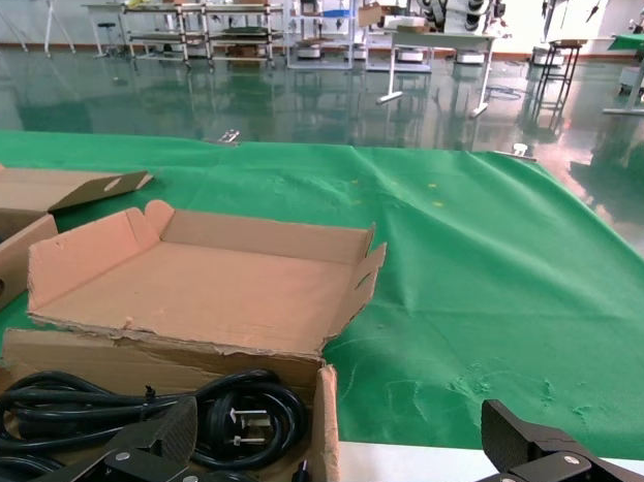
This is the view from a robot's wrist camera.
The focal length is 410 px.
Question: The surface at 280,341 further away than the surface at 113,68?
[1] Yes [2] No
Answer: [2]

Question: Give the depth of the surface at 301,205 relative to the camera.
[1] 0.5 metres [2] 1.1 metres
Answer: [1]

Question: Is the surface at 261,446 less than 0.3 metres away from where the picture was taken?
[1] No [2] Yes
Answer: [2]

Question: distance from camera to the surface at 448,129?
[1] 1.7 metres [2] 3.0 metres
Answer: [2]

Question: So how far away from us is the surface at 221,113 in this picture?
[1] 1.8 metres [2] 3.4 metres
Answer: [2]

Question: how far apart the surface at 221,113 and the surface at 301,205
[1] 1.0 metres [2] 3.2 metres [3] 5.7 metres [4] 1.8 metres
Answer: [2]

